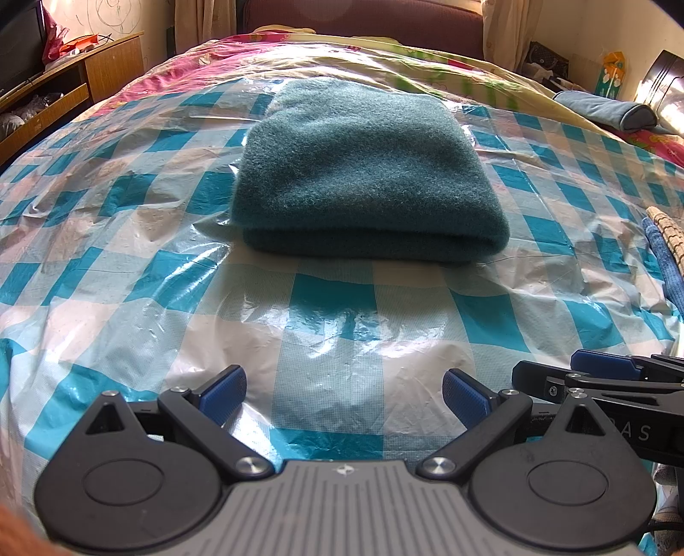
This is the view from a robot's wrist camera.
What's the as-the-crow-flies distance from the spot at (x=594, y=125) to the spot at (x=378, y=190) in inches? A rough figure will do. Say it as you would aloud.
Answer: Twenty-seven inches
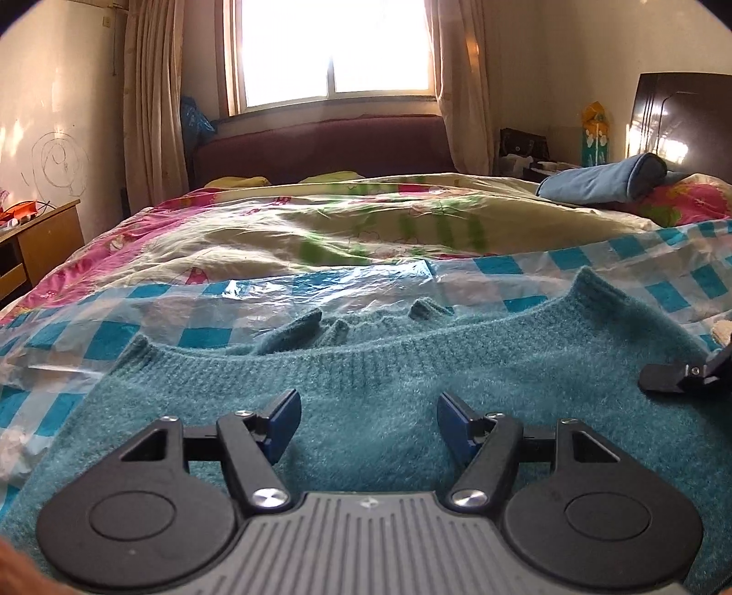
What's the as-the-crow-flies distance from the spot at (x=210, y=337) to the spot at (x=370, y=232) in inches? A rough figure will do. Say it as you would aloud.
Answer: Thirteen inches
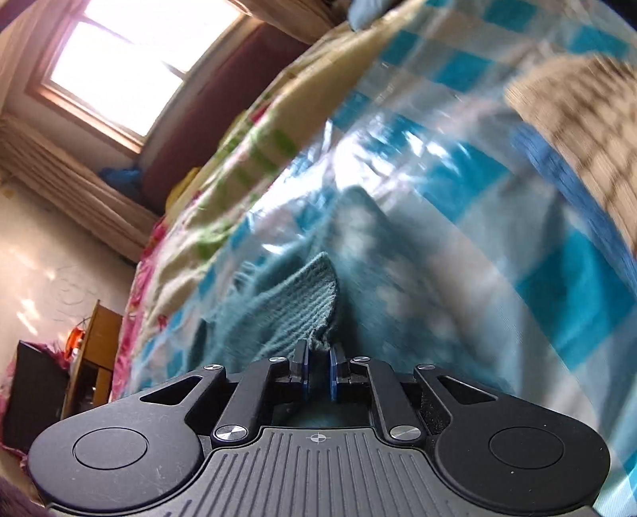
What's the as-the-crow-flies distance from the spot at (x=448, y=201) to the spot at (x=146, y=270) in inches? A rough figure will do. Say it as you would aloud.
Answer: Forty-seven inches
